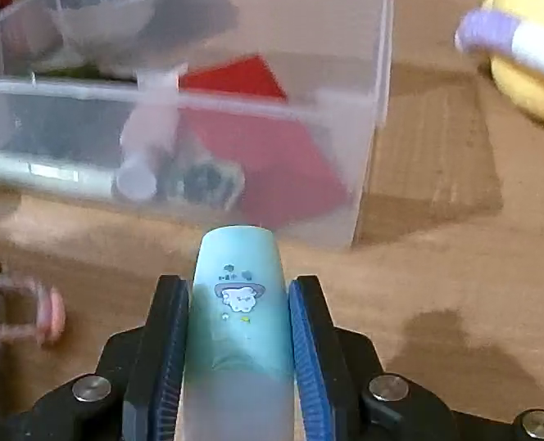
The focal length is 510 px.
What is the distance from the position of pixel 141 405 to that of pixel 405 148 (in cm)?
25.3

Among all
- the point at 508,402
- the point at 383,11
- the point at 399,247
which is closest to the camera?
the point at 508,402

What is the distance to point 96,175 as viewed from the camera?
0.244m

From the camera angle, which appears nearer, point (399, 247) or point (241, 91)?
point (399, 247)

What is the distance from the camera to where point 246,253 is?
0.126 m

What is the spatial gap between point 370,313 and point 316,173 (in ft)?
0.208

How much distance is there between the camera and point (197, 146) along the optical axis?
21.3cm

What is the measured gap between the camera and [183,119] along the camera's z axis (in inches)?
8.00

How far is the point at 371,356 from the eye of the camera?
95mm

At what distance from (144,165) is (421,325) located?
143 millimetres

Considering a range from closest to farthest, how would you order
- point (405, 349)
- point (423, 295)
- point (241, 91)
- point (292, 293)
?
point (292, 293) → point (405, 349) → point (423, 295) → point (241, 91)

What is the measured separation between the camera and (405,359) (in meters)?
0.191

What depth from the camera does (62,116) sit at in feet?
0.717

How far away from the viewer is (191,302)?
0.119 metres

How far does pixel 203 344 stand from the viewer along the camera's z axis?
11.0cm

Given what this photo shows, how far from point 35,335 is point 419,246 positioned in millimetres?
175

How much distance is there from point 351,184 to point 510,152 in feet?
0.479

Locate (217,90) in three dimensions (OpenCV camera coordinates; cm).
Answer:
(-3.3, -7.9, 29.9)

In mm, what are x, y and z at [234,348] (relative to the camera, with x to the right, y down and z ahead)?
(-8, 28, 108)

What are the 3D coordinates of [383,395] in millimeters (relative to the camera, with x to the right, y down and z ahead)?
(19, 29, 80)

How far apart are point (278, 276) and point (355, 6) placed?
23.9cm

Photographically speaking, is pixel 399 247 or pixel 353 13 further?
pixel 353 13
